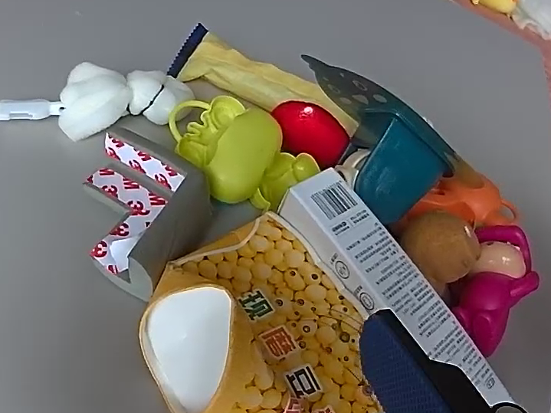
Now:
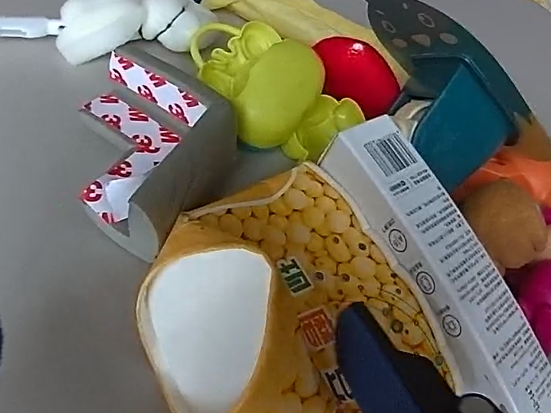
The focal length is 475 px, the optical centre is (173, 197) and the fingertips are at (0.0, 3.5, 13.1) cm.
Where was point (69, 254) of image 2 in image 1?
[81, 299]
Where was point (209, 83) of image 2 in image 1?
[185, 155]
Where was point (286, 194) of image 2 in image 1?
[251, 240]
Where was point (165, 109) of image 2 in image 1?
[152, 178]
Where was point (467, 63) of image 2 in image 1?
[399, 117]
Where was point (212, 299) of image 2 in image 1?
[194, 326]
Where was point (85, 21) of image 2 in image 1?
[81, 104]
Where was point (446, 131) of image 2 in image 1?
[385, 175]
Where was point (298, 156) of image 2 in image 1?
[262, 207]
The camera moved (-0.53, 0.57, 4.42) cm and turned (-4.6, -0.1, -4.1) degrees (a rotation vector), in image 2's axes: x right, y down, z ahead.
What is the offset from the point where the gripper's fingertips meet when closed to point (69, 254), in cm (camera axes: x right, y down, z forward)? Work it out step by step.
Same point in image 1: (81, 299)
Lens distortion: small
Without the rotation = (81, 299) rotated by (4.6, 0.1, 4.1) degrees = (77, 253)
Shift in x = 77 - 69 = 8 px, too small to triangulate
Depth by eye ≈ 15.4 cm
Right of the camera = (x - centre x) · depth / focal length = (69 - 173) · 15.4 / 475 = -3.4 cm
Down from the camera = (y - centre y) · depth / focal length = (254 - 197) · 15.4 / 475 = 1.8 cm
From the fingertips = (right, down, depth) - fingertips = (-3.4, 1.8, 15.4) - (0.0, 3.5, 13.1) = (-3.4, -1.7, 2.3) cm
If I closed now, would that point be between the fingertips? no
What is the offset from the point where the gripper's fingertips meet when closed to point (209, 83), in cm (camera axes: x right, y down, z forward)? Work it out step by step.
Same point in image 1: (185, 155)
Lens distortion: too large to triangulate
Depth by eye ≈ 17.8 cm
Right of the camera = (x - centre x) · depth / focal length = (209 - 173) · 17.8 / 475 = 1.3 cm
Down from the camera = (y - centre y) · depth / focal length = (83 - 197) · 17.8 / 475 = -4.3 cm
From the fingertips = (right, down, depth) - fingertips = (1.3, -4.3, 17.8) - (0.0, 3.5, 13.1) = (1.3, -7.8, 4.7) cm
If I closed now, would that point be between the fingertips? no
